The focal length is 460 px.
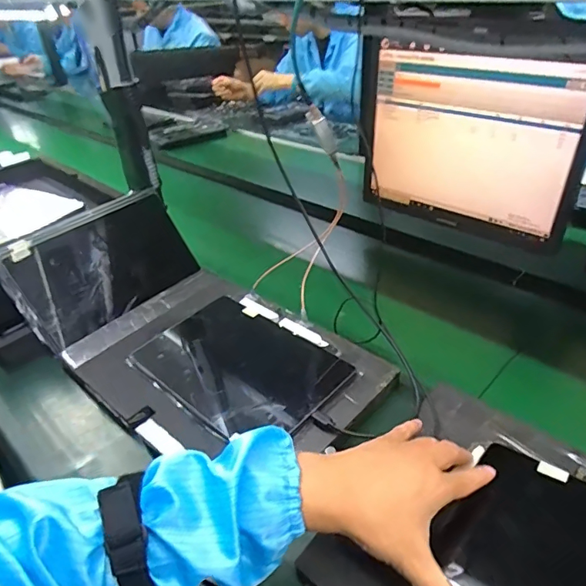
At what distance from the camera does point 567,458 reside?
44.5 cm

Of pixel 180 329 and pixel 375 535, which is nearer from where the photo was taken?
pixel 375 535

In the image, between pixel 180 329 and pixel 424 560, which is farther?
pixel 180 329

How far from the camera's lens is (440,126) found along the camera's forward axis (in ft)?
2.517

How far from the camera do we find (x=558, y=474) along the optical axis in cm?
41.5

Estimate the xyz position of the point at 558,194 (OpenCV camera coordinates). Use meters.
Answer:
(0.382, -0.141, 0.663)

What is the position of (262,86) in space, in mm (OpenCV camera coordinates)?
(-102, -703, 1612)

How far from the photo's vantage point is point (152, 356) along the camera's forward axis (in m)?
0.595

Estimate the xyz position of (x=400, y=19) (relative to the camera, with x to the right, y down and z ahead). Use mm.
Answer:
(96, -245, 423)

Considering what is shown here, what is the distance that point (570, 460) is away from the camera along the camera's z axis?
444 mm

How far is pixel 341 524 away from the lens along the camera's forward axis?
1.077ft

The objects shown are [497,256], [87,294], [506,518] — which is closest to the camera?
[506,518]

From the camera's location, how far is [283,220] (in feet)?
3.170

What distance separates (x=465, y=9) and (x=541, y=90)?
0.325 meters

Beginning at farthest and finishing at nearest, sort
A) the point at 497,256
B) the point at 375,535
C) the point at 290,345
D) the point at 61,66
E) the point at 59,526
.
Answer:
1. the point at 61,66
2. the point at 497,256
3. the point at 290,345
4. the point at 375,535
5. the point at 59,526

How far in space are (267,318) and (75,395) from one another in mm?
267

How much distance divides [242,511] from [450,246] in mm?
654

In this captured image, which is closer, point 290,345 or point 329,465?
point 329,465

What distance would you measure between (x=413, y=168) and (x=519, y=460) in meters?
0.556

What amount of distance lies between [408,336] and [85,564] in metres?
0.475

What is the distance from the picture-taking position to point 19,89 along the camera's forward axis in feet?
6.624

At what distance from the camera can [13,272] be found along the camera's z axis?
635mm

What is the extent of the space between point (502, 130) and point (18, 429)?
75.9cm
